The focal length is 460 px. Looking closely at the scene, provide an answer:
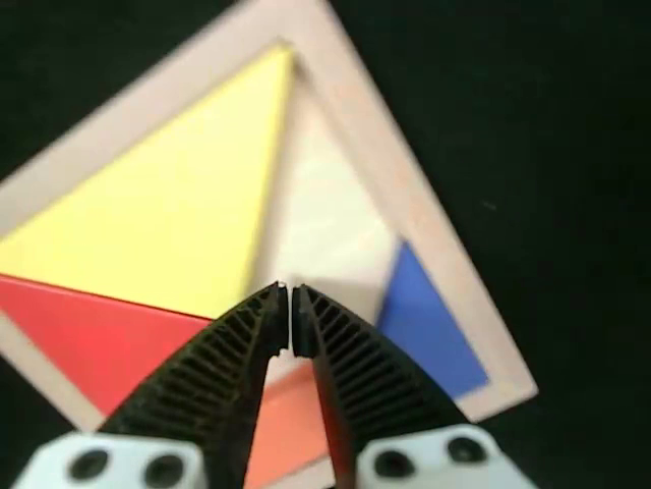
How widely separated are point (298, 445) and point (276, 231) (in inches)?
2.85

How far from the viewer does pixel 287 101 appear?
113 mm

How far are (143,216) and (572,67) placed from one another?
0.113m

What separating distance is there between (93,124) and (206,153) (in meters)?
0.028

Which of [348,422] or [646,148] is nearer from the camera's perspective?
[348,422]

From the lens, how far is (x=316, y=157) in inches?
4.68

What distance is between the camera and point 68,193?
0.119m

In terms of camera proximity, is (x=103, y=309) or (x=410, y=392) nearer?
(x=410, y=392)

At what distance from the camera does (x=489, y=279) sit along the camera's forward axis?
133 mm

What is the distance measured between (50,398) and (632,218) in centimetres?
17.7

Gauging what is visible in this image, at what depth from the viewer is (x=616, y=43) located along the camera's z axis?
0.110 meters

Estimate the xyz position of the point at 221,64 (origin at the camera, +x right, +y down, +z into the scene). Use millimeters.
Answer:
(-23, -40, 109)

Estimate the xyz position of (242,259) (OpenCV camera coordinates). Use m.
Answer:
(-0.021, 0.006, 0.127)

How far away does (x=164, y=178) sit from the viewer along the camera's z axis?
118 mm

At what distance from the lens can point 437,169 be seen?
120 mm

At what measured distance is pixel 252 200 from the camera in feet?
0.396

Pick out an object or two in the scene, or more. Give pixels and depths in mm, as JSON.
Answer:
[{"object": "large red triangle", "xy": [91, 335], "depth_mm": 134}, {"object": "large yellow triangle", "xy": [172, 224], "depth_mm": 123}]

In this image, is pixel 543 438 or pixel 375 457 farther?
pixel 543 438
